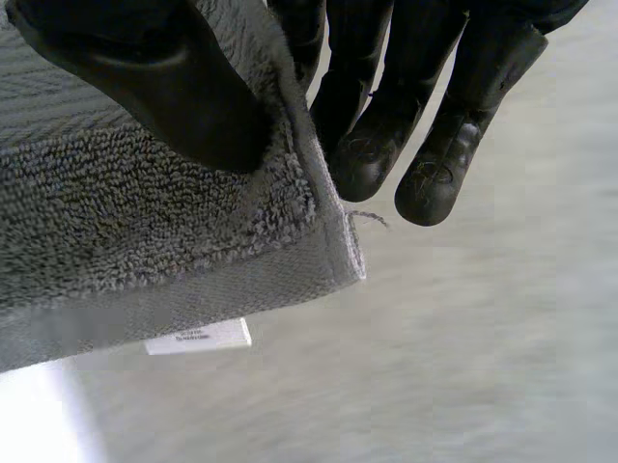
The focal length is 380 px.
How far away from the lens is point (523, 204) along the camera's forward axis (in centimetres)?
54.7

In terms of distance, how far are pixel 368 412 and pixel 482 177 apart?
378mm

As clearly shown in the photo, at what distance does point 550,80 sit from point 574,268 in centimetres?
27.5

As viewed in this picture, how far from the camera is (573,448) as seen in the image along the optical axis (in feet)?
1.883

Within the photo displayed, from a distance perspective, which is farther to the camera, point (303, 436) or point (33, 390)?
point (303, 436)

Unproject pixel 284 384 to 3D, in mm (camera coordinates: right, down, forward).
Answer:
(-31, 225, 548)

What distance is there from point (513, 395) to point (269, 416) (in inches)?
14.32

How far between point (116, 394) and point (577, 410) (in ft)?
2.252

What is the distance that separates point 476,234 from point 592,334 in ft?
0.782

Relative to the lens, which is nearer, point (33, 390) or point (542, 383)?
point (33, 390)

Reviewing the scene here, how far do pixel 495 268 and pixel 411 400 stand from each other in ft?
0.754

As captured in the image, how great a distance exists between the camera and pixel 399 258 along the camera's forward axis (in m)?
0.542

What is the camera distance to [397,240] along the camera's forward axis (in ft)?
1.773

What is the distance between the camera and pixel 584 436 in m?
0.574

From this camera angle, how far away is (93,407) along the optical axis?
54.2 centimetres

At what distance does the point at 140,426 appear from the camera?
546 millimetres

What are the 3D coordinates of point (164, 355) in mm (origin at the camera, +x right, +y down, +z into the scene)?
(-201, 182, 541)

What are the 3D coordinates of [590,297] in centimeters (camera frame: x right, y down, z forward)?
(42.5, 10.3, 56.2)

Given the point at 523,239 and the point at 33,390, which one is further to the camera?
the point at 523,239

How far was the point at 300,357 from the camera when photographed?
0.546 m

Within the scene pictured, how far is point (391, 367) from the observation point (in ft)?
1.813
